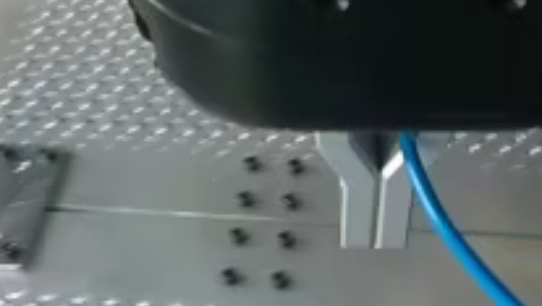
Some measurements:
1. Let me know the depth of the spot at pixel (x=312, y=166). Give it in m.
0.535 meters
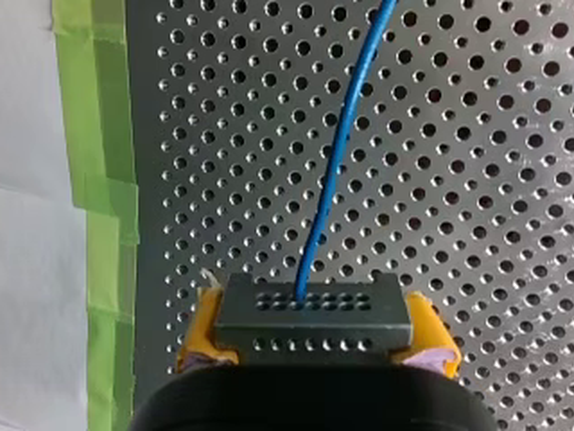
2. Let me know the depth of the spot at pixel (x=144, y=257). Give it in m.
0.402 meters
